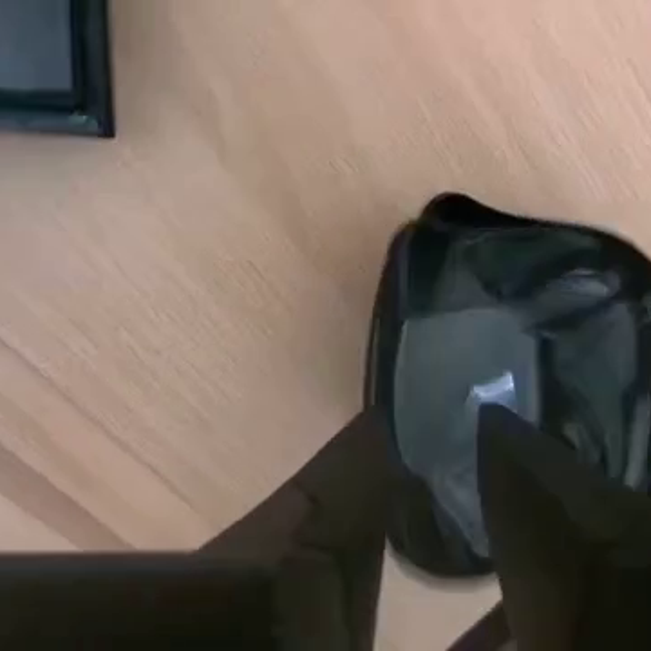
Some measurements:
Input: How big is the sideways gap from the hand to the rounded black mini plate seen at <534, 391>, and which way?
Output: It comes to 2.6 cm to the right.
